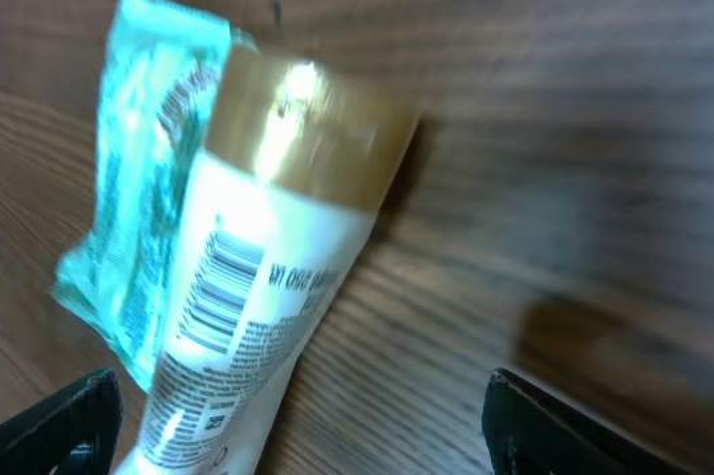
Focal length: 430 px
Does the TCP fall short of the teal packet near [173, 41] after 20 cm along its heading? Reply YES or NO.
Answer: NO
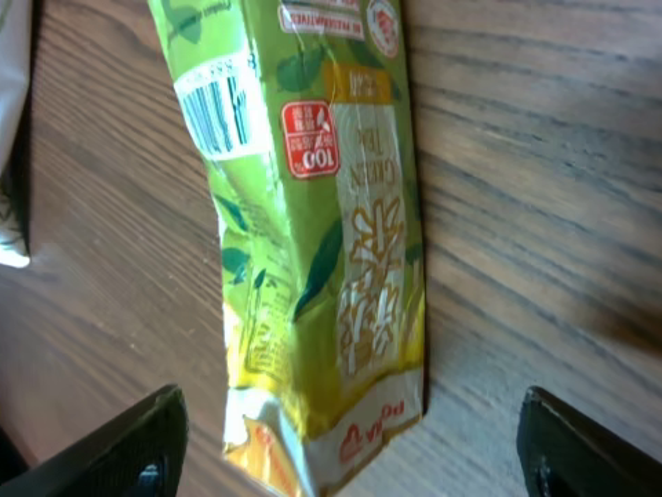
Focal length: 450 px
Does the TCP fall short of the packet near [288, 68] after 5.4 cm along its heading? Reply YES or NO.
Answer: NO
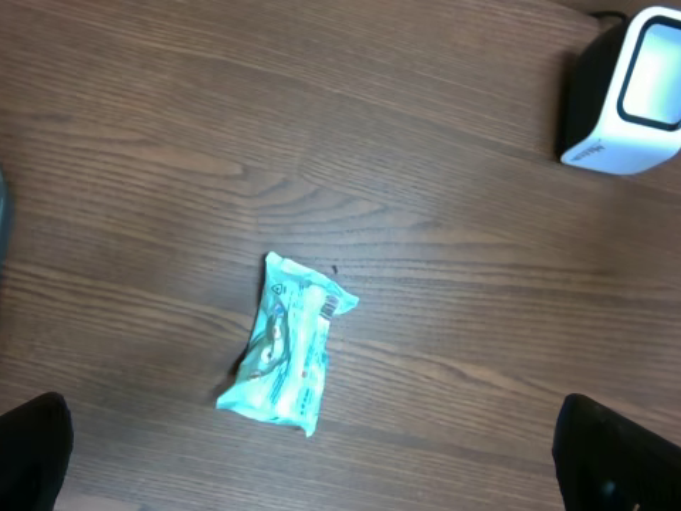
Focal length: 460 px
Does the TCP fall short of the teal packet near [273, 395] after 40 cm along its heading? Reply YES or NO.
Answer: NO
